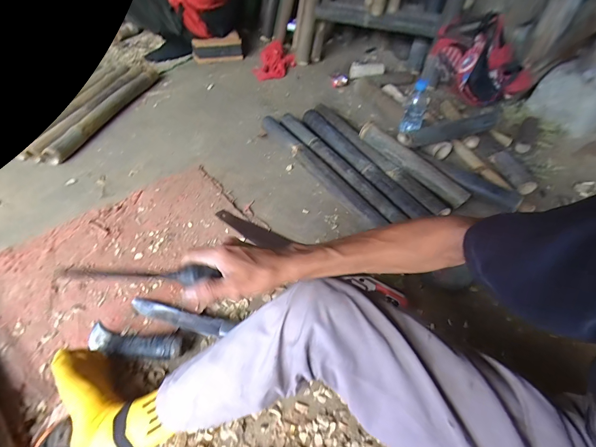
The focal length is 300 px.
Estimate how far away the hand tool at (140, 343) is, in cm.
59.9
